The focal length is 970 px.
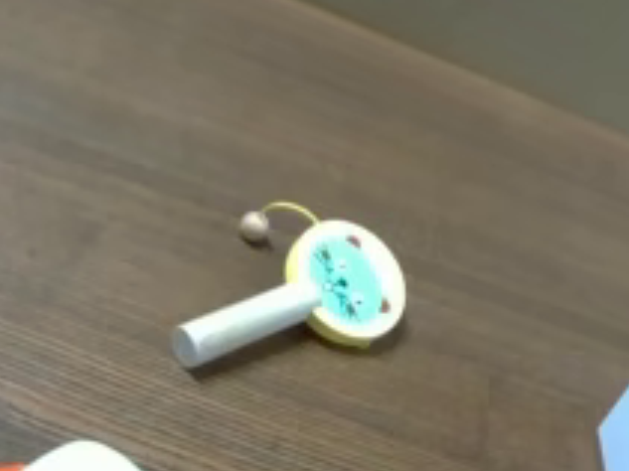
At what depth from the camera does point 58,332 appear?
0.330 metres

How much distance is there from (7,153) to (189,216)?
0.246ft

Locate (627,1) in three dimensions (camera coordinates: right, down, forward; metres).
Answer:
(0.193, -0.144, 0.571)

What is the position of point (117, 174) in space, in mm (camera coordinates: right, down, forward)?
(-80, -26, 405)

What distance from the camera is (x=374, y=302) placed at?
1.239 feet

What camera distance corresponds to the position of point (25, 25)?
469mm

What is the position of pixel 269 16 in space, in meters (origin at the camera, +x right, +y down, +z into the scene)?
(-0.026, -0.131, 0.571)

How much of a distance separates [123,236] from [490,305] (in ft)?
0.524

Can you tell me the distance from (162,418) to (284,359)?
0.055m

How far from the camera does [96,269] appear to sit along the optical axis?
0.358 meters

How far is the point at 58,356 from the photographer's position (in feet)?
1.057

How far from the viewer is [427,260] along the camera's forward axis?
43.6cm

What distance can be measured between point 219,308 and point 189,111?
0.428 ft

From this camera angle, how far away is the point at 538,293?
44.5 centimetres

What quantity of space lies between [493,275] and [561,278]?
4.1 cm

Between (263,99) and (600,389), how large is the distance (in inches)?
8.51

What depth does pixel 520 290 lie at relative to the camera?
442 millimetres

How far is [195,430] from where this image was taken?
1.042 ft
